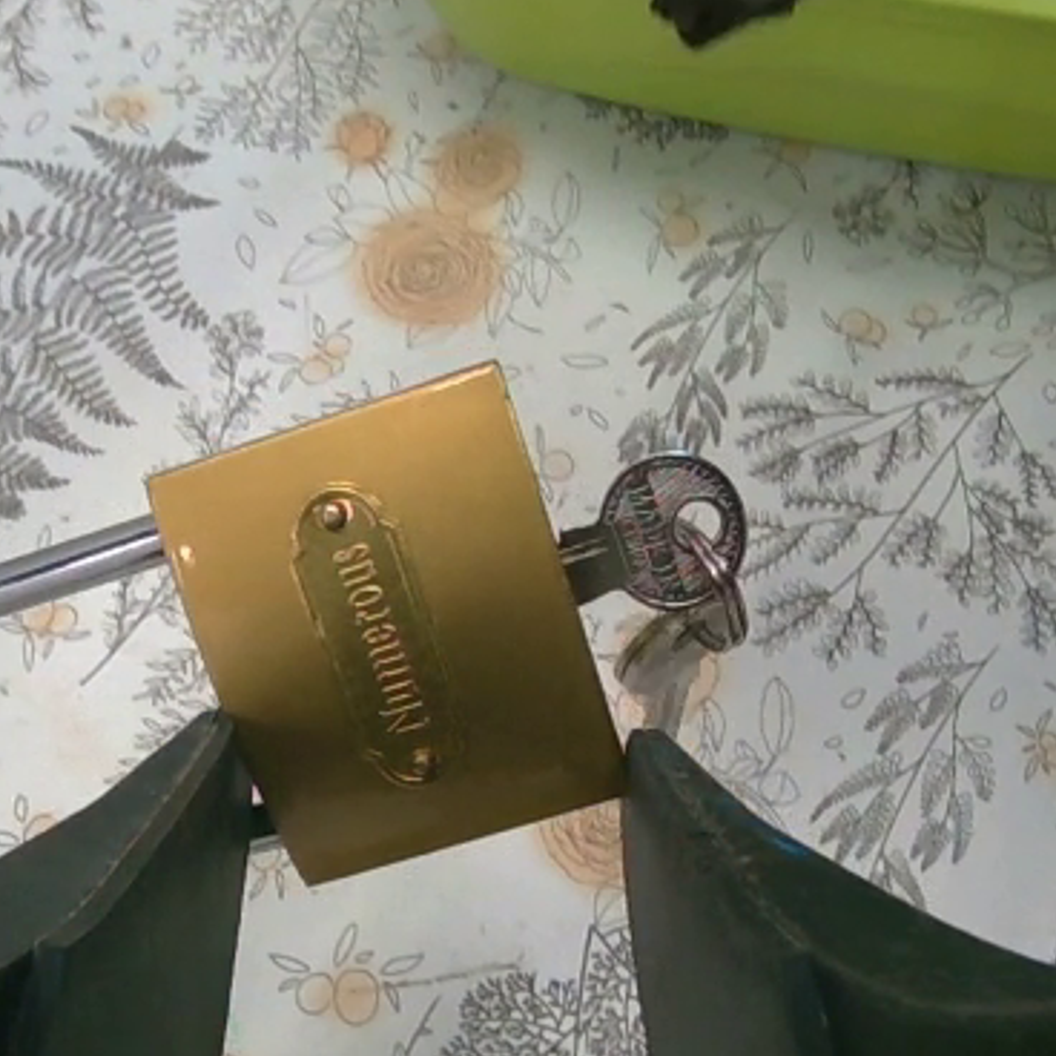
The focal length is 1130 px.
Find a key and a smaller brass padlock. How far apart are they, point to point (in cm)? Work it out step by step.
Key: pixel (627, 552), depth ≈ 13.9 cm
Smaller brass padlock: pixel (365, 558), depth ≈ 13.3 cm
Gap in the image plane ≈ 3.2 cm
Depth gap = 13.9 - 13.3 = 0.6 cm
Straight-line distance = √(gap in the image plane² + depth gap²) = √(3.2² + 0.6²) = 3.3 cm
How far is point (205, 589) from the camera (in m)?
0.134
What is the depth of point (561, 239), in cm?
34.3
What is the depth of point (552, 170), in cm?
35.3
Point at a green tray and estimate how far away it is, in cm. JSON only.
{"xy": [902, 64], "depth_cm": 29.4}
